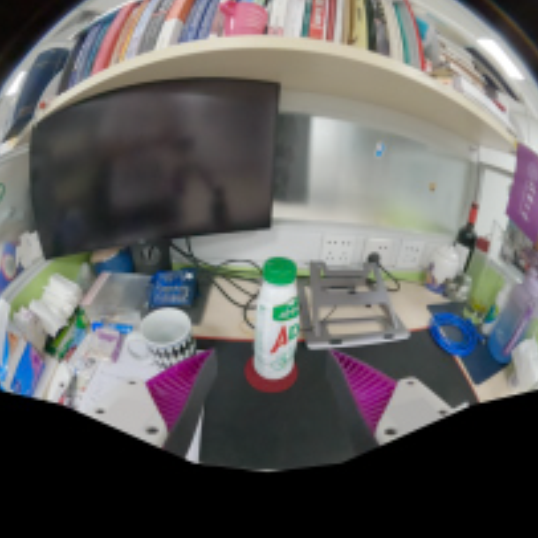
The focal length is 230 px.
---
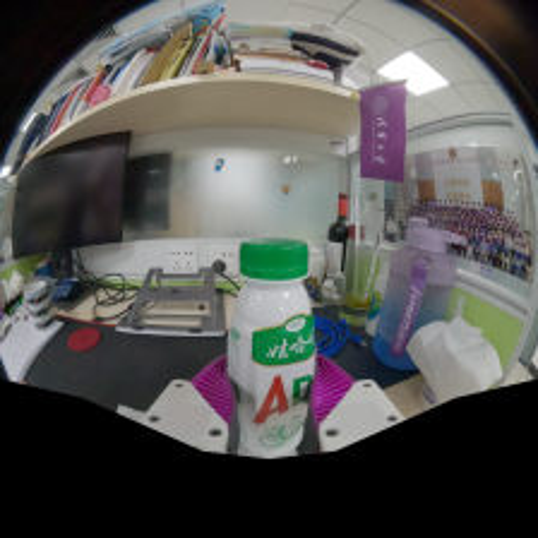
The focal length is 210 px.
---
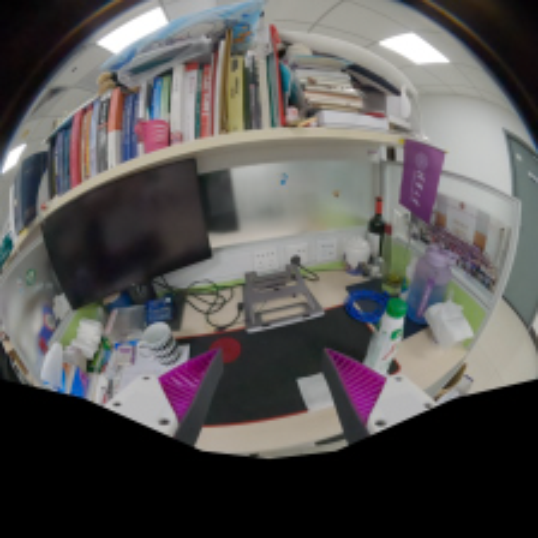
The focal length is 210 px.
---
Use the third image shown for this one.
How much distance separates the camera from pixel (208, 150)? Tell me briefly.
About 0.415 m from the camera.
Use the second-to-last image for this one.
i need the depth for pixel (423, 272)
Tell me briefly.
About 0.205 m.
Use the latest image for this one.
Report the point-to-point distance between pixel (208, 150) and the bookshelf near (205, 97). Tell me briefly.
My estimate is 0.142 m.
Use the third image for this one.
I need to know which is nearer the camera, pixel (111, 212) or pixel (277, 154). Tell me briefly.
It looks like pixel (111, 212) is nearer.
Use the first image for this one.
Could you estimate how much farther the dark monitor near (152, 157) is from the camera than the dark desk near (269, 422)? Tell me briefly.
The dark monitor near (152, 157) is farther by 0.071 m.
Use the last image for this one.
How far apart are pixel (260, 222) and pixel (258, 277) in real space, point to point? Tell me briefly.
Roughly 0.192 m in a straight line.
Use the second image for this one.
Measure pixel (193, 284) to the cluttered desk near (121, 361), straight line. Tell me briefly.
Estimated: 0.338 m.
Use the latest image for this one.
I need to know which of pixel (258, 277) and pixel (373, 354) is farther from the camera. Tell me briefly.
Pixel (258, 277) is the more distant one.
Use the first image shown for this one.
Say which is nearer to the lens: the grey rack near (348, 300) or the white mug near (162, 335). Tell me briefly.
the white mug
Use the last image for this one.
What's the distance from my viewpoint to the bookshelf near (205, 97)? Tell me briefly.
0.341 m, roughly.
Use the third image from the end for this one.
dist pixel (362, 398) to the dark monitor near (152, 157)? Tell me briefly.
I'd say 0.450 m.
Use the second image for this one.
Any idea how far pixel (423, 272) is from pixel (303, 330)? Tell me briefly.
Best guess: 0.203 m.
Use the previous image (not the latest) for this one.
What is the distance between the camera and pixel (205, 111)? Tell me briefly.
Its depth is about 0.382 m.
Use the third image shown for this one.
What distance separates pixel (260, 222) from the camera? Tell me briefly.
About 0.716 m.
